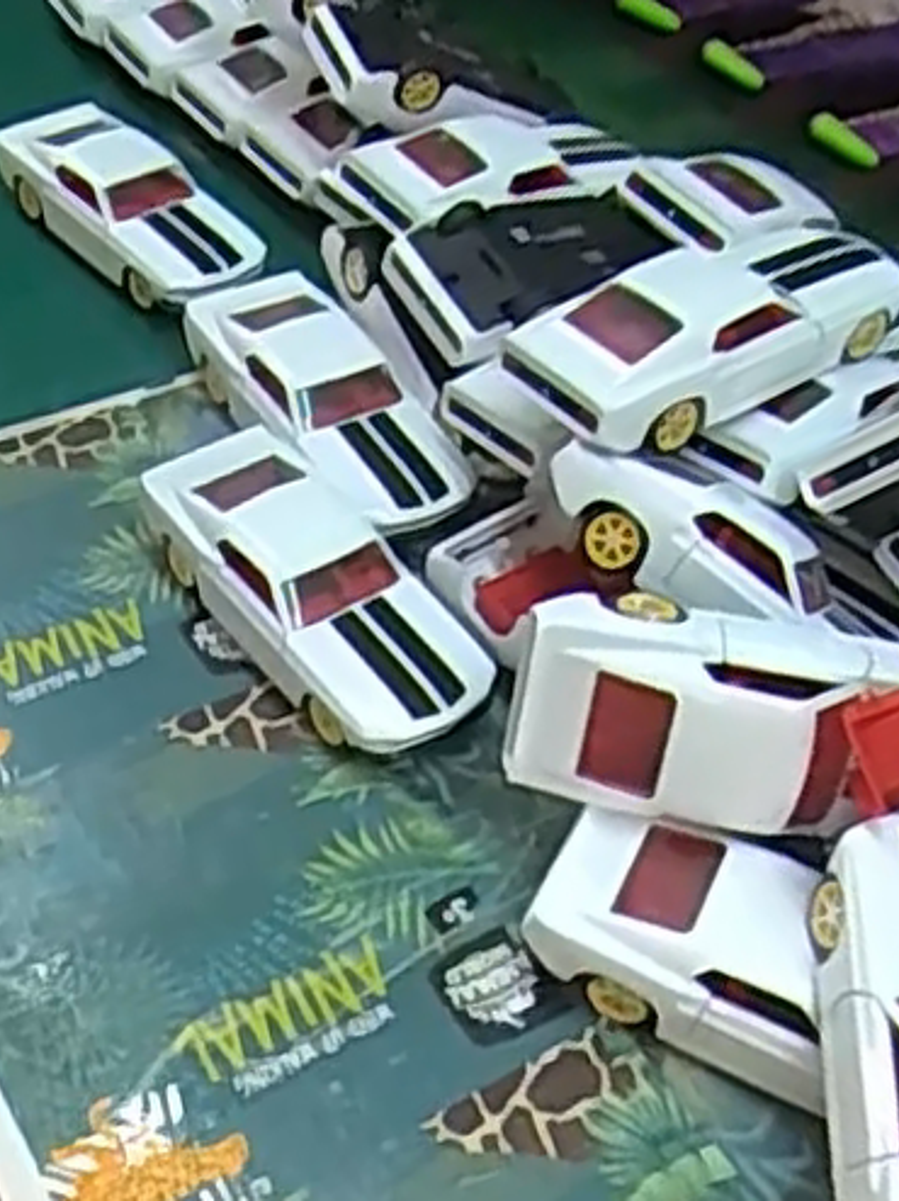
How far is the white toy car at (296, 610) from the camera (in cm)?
46.3
